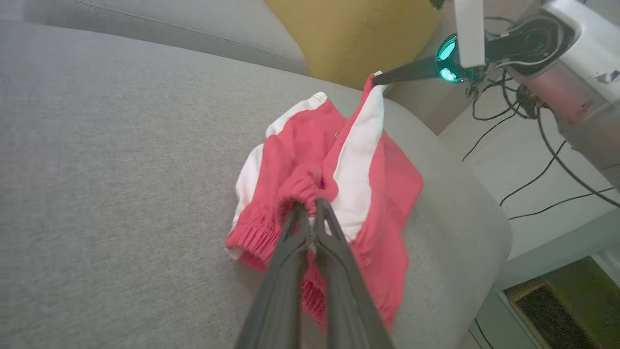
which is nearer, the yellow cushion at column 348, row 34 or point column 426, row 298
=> Point column 426, row 298.
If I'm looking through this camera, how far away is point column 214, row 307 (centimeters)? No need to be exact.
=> 14 cm.
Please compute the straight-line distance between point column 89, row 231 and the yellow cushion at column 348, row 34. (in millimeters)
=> 629 mm.
